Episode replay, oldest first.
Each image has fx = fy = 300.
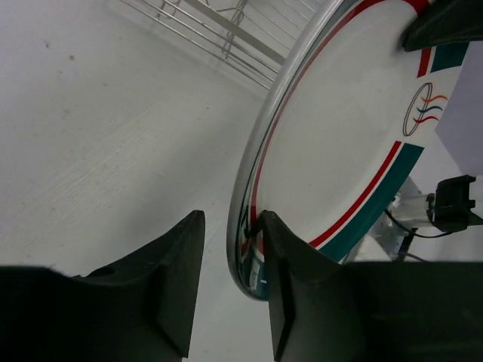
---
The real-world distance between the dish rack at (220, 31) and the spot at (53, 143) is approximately two hundred ninety-six millimetres.
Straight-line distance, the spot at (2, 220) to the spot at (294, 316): three hundred forty millimetres.
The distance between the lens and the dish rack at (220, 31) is four hundred sixty-two millimetres.
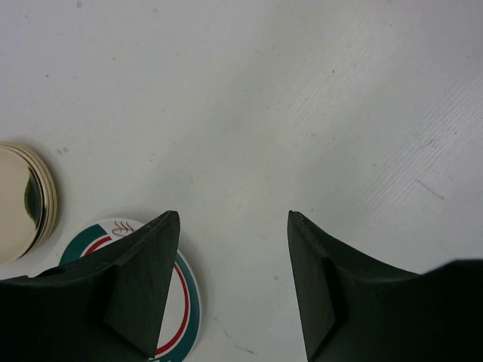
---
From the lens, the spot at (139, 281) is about ninety-four millimetres away.
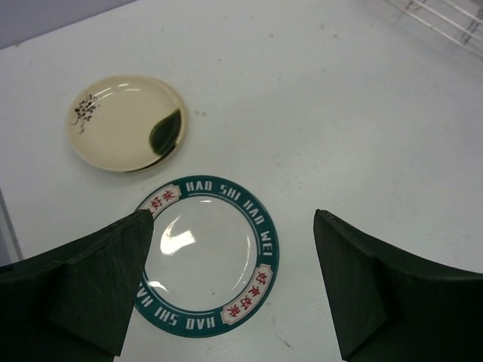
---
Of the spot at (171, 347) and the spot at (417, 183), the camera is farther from the spot at (417, 183).
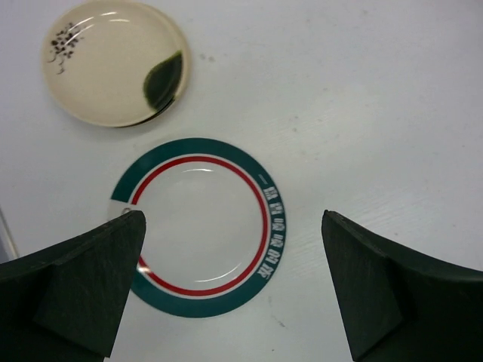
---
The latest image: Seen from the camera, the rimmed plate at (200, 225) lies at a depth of three hundred fifty-eight millimetres.
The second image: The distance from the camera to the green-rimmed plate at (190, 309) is three hundred forty-one millimetres.
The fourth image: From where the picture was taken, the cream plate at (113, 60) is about three hundred thirty-nine millimetres away.
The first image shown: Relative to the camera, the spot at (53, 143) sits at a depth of three hundred twenty-three millimetres.
